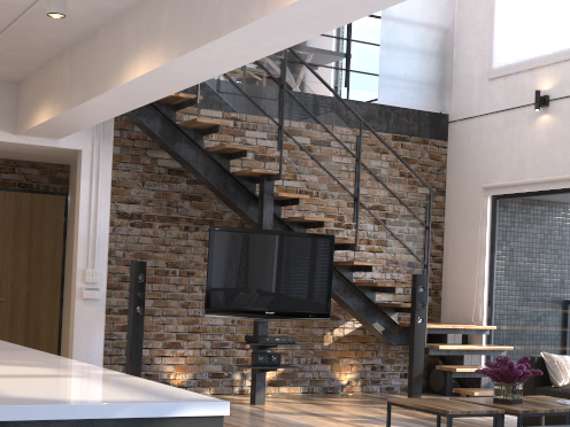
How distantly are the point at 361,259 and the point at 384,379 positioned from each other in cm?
125

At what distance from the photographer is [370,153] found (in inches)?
363

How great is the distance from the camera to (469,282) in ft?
33.9

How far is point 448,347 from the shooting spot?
30.5 ft

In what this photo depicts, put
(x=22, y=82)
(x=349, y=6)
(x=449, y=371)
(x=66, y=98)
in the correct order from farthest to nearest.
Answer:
(x=449, y=371) > (x=22, y=82) > (x=66, y=98) > (x=349, y=6)

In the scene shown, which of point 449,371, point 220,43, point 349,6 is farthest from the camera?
point 449,371

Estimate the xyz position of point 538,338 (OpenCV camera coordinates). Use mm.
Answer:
(2378, 1169, 9472)

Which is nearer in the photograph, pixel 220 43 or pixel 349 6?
pixel 349 6

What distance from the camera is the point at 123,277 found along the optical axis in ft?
29.8

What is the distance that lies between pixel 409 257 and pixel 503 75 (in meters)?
2.16

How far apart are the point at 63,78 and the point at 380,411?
12.4 ft

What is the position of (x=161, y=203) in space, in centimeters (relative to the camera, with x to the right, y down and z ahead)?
(-112, -9, 929)

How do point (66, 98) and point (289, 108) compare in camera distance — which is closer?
point (66, 98)

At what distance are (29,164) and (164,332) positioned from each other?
2.53 m

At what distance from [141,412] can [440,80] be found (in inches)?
344

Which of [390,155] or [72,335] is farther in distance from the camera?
[390,155]

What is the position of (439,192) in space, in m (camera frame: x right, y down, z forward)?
(1.63, -0.22, 10.77)

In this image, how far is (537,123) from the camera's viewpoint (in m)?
9.64

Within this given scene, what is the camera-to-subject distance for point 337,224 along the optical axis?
400 inches

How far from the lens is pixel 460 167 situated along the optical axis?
10630 millimetres

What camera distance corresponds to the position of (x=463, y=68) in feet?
35.1

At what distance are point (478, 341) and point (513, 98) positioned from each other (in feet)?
7.97

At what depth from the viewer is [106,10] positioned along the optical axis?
6.33 m
